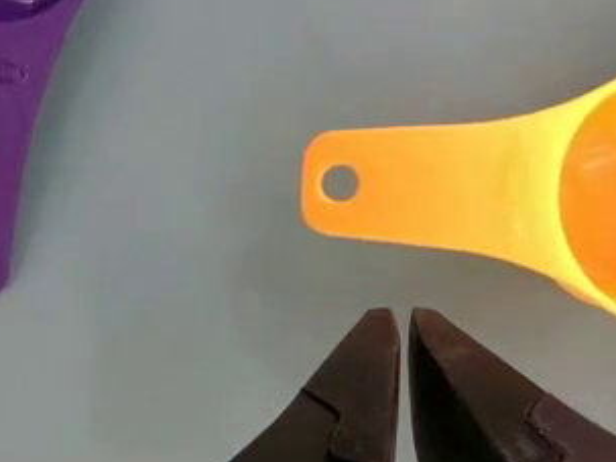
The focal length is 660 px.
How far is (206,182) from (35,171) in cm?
5.2

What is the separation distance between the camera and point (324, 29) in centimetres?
21.5

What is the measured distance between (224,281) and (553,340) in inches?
4.36

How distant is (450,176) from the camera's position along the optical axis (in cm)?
18.0

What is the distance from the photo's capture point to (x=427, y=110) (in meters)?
0.217

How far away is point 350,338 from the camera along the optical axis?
0.304 ft

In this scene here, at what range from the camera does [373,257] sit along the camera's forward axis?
8.45 inches

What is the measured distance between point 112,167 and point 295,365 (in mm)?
84

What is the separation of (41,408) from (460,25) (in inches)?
7.11

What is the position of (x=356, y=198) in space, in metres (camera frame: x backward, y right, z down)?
(-0.185, 0.014, -0.009)

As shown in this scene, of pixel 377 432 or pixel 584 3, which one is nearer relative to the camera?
pixel 377 432

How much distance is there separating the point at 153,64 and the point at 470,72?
102 millimetres

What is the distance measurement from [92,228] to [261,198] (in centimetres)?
5.3

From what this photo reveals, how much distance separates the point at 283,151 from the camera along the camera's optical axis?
0.701 ft

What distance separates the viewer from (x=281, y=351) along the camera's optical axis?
213 mm

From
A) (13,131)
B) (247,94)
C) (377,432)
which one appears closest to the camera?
(377,432)

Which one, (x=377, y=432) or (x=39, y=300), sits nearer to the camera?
(x=377, y=432)

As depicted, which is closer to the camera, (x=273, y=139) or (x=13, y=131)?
(x=13, y=131)

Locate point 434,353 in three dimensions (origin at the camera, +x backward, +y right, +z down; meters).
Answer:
(-0.086, 0.017, 0.016)

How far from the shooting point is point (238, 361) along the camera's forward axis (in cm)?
21.3

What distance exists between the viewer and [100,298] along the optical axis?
0.211 meters

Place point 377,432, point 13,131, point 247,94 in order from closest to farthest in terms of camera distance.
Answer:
point 377,432 < point 13,131 < point 247,94

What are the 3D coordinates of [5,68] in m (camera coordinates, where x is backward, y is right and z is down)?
(-0.189, -0.083, -0.045)
